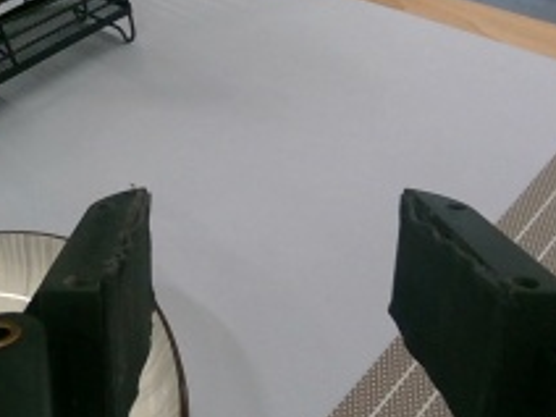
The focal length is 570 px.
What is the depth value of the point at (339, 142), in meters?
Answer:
0.335 meters.
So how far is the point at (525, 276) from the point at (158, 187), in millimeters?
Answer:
261 millimeters.
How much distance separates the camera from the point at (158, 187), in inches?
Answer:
12.4 inches.
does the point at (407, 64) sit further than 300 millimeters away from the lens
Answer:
Yes.
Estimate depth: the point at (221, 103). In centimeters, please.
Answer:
36.9 centimeters.
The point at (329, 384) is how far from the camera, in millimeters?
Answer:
231 millimeters.
